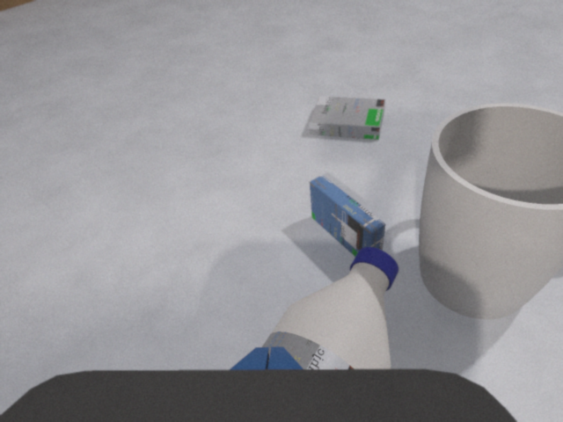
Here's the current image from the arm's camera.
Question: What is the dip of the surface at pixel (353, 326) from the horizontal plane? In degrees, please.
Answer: 21

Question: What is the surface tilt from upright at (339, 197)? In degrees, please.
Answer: 89

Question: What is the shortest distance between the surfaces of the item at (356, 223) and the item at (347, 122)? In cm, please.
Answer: 11.5

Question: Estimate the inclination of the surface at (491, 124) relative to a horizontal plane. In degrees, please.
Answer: 90

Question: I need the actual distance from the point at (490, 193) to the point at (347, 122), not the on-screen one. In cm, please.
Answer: 24.9

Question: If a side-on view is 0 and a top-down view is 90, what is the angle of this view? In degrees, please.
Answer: 45

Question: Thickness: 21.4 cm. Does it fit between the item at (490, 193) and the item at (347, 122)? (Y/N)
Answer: N

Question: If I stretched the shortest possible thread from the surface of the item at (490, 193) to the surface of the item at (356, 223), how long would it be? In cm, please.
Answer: 2.3

